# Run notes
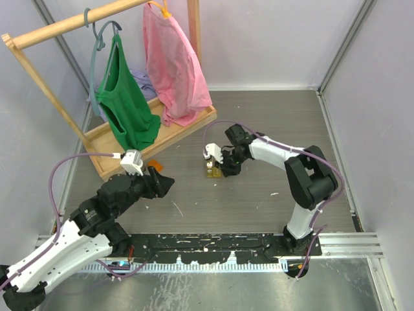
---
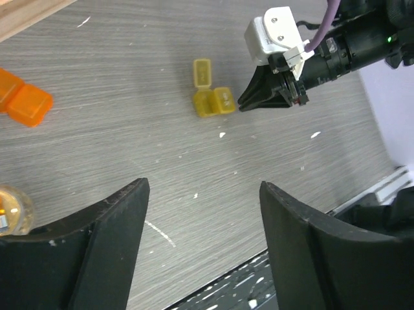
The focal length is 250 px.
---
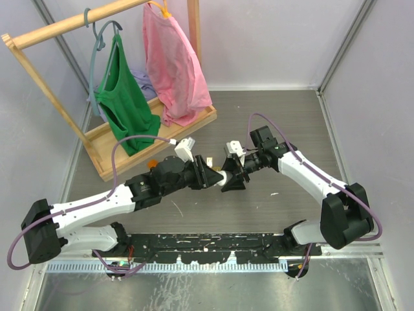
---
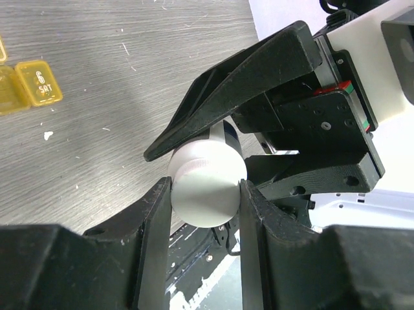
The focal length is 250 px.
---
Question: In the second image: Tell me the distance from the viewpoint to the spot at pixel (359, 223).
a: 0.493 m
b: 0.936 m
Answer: a

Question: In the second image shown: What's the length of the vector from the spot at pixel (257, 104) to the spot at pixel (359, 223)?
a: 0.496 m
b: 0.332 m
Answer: b

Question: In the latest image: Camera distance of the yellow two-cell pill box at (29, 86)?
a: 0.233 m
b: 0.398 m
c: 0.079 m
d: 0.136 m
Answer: a

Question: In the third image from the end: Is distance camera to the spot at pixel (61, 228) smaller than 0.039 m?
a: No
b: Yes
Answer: a

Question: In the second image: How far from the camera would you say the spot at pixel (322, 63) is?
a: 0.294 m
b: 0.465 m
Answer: a

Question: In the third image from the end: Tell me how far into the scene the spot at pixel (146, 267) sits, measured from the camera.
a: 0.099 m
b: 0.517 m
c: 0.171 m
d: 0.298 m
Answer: d

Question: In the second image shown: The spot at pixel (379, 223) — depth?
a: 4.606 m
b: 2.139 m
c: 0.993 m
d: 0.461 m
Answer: d

